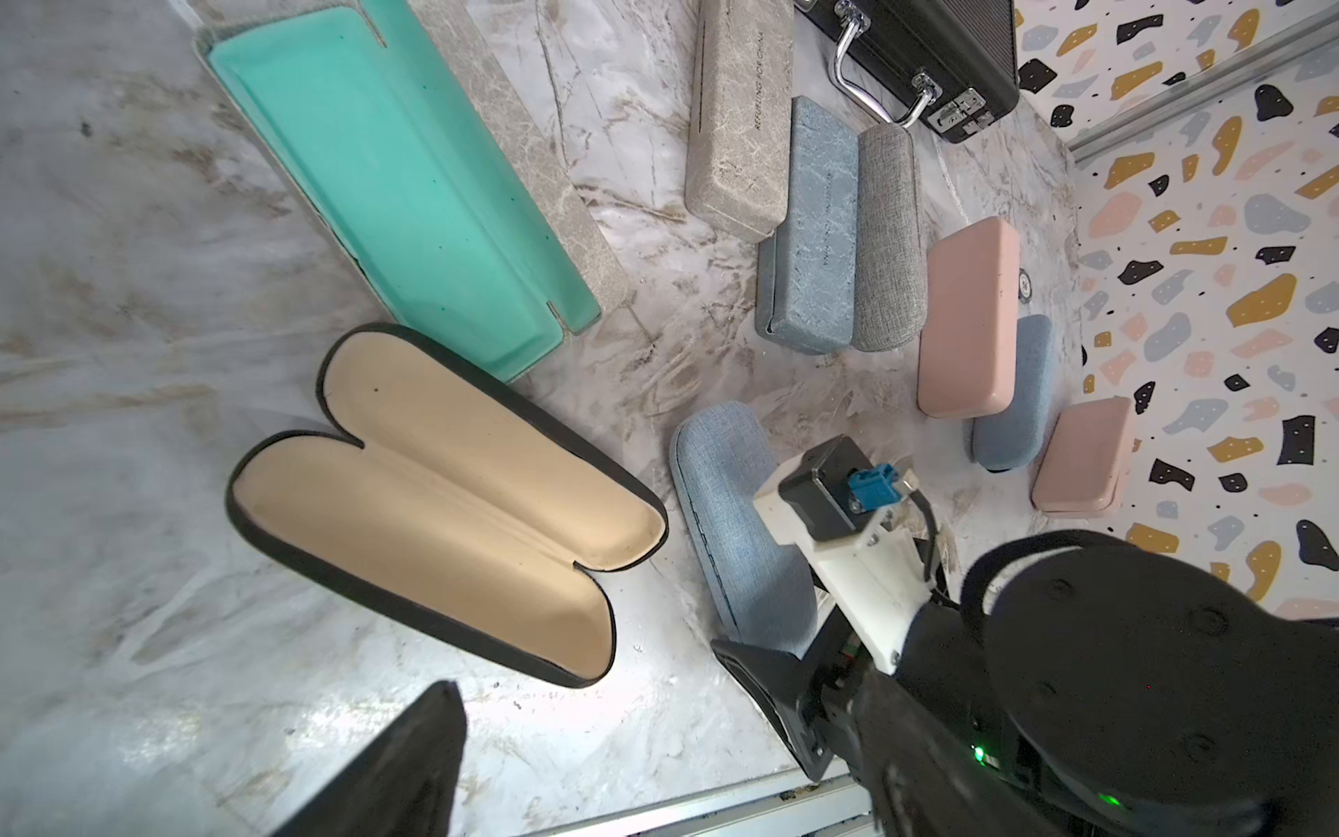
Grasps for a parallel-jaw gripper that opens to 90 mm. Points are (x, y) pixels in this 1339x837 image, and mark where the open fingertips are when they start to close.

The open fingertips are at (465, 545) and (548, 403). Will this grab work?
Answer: Yes

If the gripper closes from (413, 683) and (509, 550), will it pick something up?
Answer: Yes

